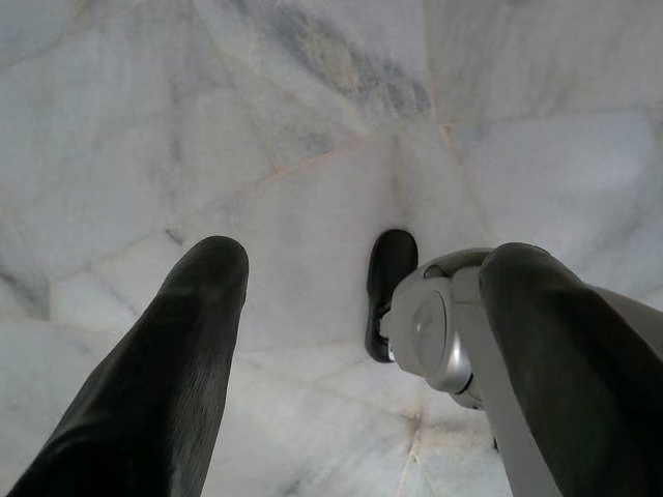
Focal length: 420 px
- Estimate how far from the lens the marble floor @ (259, 124) is. [inches] Digits only.
= 24.7
- what is distance between the marble floor @ (259, 124) and the spot at (61, 324)
[inches] Digits only.
= 17.2
- does the spot at (630, 215) exceed 50 inches in distance from the camera
= No
- Which is farther away in this picture, the spot at (82, 64) or the spot at (561, 323)?
= spot at (82, 64)
- Tell me how far into the scene the spot at (385, 208) sits, measured from the camera. [inches] Digits only.
= 25.0
- Where along the depth axis is the spot at (61, 324), counting from the camera (inches)? Digits only.
= 25.7
